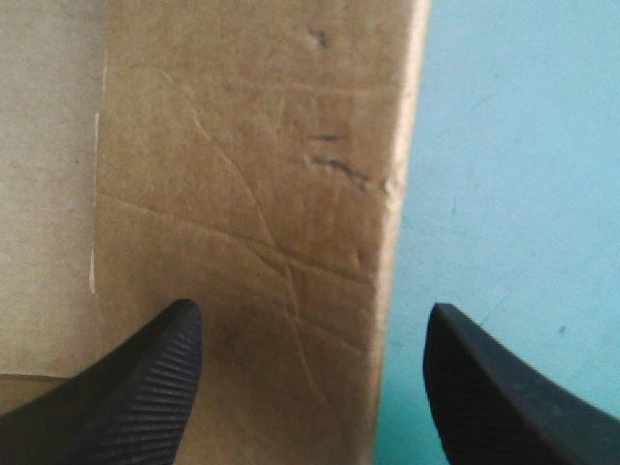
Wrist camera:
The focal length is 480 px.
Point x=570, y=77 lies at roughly 7.5 inches from the camera.
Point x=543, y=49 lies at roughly 7.4 inches from the camera.
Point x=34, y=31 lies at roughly 6.8 inches from the camera.
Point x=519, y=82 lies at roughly 7.5 inches from the camera.
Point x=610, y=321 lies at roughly 8.3 inches from the camera.
